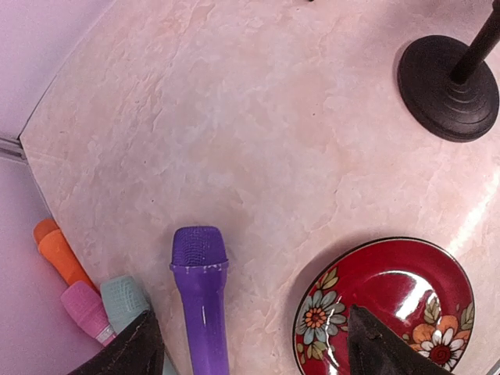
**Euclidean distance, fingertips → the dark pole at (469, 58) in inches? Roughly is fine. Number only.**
9

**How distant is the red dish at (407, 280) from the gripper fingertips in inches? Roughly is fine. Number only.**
6

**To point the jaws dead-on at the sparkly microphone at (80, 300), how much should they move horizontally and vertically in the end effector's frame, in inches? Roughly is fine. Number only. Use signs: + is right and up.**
-7, -5

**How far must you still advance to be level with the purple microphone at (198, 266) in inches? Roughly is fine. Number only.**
4

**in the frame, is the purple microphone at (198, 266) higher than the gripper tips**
yes

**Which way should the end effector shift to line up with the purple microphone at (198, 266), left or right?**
left

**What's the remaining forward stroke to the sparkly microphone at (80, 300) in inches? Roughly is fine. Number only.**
4

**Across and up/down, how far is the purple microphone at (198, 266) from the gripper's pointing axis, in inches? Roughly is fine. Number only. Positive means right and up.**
-2, -2

